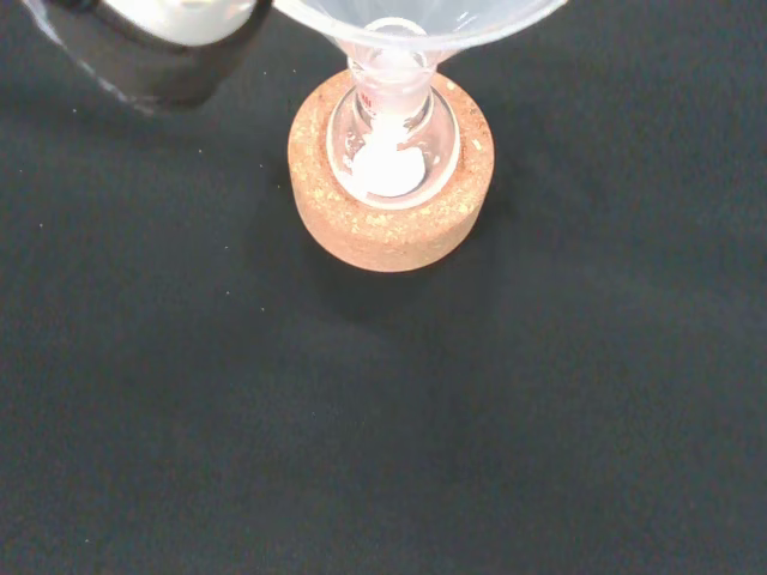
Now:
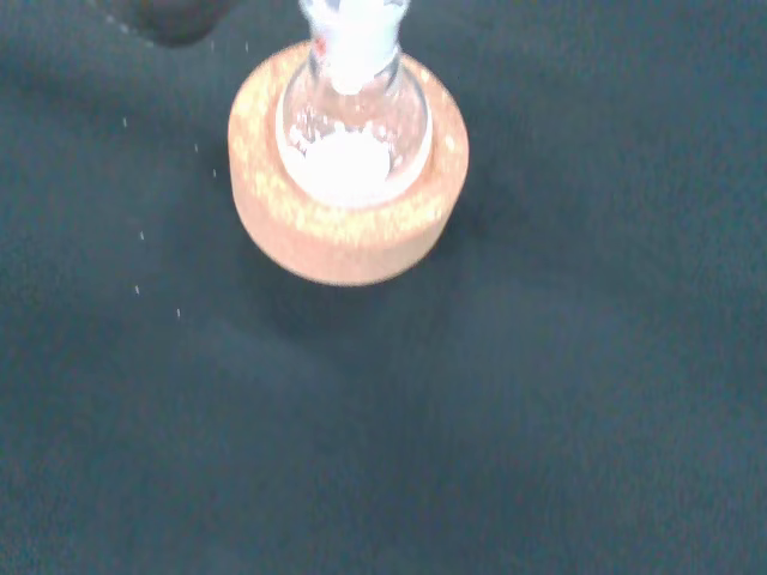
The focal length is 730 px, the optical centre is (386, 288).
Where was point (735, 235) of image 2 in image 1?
[745, 191]
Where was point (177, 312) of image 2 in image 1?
[262, 309]
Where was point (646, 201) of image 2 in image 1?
[661, 169]
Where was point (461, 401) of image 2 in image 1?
[505, 363]
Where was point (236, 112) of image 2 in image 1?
[293, 139]
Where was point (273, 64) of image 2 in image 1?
[320, 92]
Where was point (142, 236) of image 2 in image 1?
[226, 248]
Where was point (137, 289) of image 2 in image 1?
[228, 293]
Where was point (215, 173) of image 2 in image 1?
[279, 186]
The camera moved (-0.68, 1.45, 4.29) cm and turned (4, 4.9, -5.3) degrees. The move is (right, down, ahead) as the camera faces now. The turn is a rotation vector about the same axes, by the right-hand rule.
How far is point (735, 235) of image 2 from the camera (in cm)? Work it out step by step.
In image 1: (745, 191)
Lens distortion: small
Without the rotation = (745, 191) rotated by (-4, -4.9, 5.3) degrees = (674, 274)
Disparity in x = 674 - 735 = -61 px
Pixels from centre = 674 - 386 = 288 px
Depth = (focal length × move right - pixels from centre × move ahead) / disparity = (730 × (-0.68) - 288 × 4.29) / (-61) = (-496.4 - 1235.52) / (-61) = -1731.92 / (-61) = 28.4 cm
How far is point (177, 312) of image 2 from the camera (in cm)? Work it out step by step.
In image 1: (262, 309)
Lens distortion: small
Without the rotation = (262, 309) rotated by (-4, -4.9, 5.3) degrees = (192, 346)
Disparity in y = 346 - 312 = 34 px
Pixels from centre = 346 - 288 = 58 px
Depth = (focal length × move down - pixels from centre × move ahead) / disparity = (730 × 1.45 - 58 × 4.29) / 34 = (1058.5 - 248.82) / 34 = 809.68 / 34 = 23.8 cm
